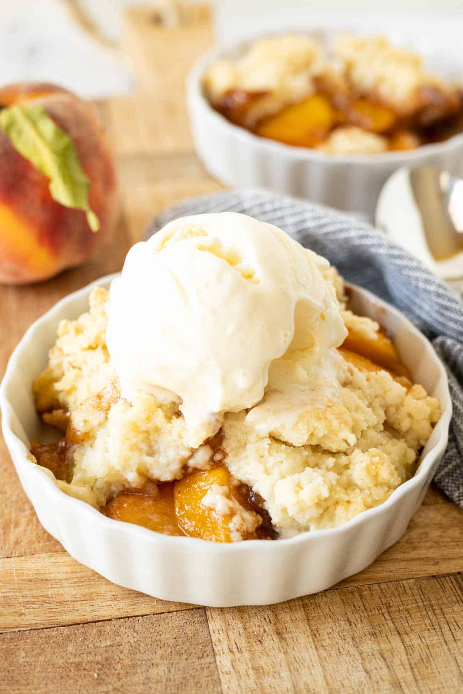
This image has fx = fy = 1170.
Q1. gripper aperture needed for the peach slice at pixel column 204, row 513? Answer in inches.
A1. 0.9 in

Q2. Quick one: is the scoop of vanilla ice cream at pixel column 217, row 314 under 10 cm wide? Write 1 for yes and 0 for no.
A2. 1

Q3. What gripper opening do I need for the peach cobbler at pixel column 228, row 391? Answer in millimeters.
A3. 104 mm

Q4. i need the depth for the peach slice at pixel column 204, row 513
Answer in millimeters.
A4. 303 mm

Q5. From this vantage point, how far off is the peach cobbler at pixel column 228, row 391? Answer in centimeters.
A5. 29.8 cm

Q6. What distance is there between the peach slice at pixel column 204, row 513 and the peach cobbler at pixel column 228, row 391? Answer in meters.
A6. 0.033 m

